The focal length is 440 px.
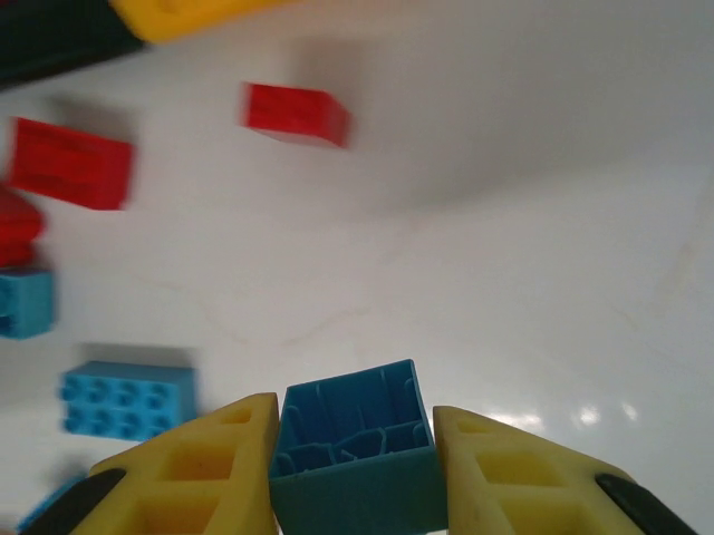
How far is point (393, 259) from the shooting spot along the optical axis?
0.19 m

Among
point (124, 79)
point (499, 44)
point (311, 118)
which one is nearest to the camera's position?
point (311, 118)

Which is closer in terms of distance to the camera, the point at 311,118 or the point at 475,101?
the point at 311,118

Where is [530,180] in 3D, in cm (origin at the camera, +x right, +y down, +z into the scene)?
(7.1, -3.5, 17.6)

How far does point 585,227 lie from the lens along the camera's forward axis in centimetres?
17.5

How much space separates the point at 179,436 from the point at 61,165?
0.17 meters

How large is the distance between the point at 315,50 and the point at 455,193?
0.09 meters

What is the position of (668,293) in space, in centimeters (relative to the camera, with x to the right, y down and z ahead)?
(12.4, 1.0, 17.2)

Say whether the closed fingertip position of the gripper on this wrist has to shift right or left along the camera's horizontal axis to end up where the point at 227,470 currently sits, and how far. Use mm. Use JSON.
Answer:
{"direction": "left", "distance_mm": 22}

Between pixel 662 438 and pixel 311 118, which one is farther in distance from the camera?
pixel 662 438

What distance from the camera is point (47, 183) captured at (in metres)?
0.20

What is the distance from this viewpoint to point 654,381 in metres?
0.18

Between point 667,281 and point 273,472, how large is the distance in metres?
0.17

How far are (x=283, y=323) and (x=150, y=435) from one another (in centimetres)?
8.2

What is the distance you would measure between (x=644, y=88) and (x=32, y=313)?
11.37 inches

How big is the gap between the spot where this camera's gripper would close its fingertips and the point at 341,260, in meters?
0.11

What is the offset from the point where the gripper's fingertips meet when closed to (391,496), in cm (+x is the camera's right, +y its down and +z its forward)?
(0.5, 0.4, -2.2)

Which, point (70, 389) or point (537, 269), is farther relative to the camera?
point (70, 389)

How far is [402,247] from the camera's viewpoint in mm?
190

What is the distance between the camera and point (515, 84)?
173 mm

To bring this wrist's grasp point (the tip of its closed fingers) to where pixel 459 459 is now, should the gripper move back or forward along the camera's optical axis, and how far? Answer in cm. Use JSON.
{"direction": "back", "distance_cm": 2.6}

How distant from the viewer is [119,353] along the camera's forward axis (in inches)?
8.93

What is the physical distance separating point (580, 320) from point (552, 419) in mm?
45

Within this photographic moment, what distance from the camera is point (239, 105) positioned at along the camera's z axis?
196 millimetres

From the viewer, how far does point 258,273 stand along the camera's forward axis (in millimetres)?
205

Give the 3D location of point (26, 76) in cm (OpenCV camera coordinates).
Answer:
(-13.7, -8.0, 18.2)

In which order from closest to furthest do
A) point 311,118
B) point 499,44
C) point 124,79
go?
1. point 311,118
2. point 499,44
3. point 124,79
